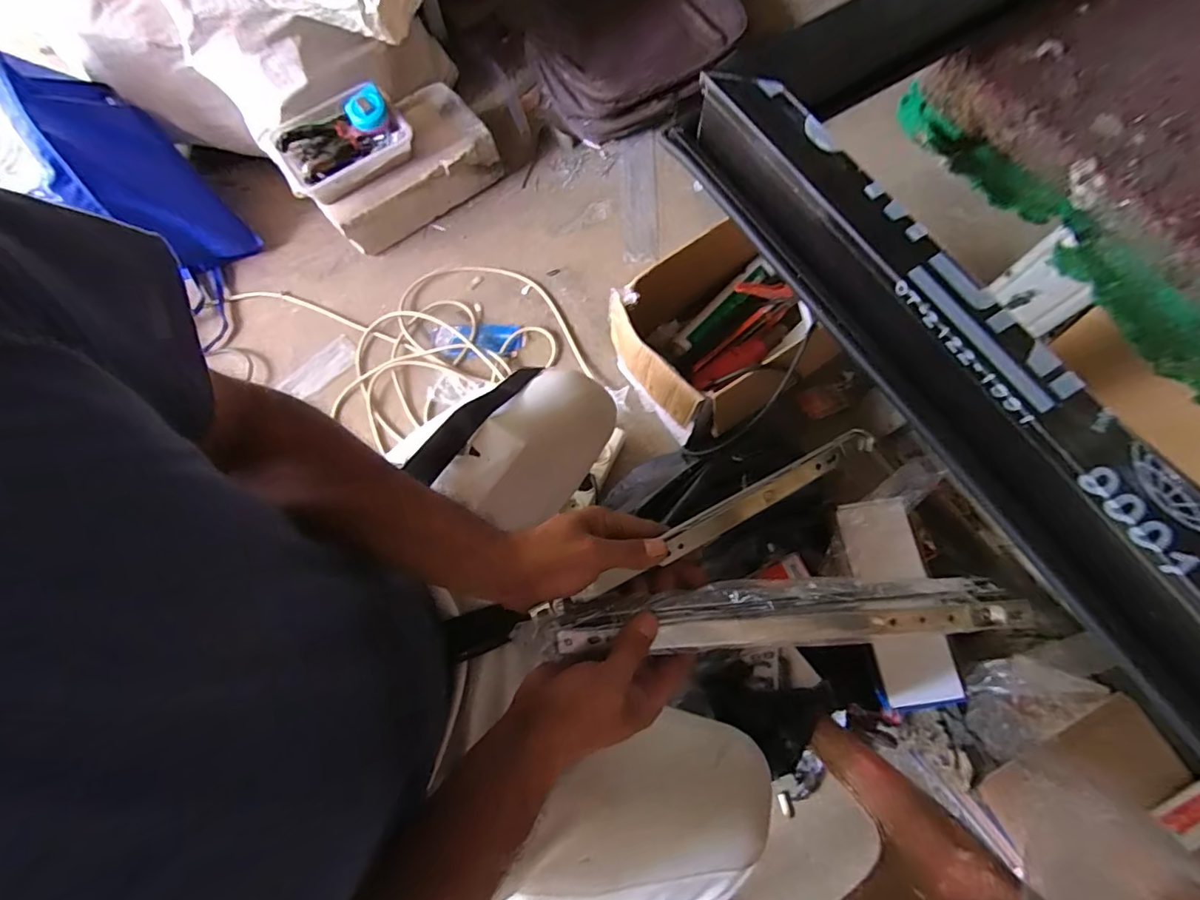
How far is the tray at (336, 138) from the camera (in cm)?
92.5
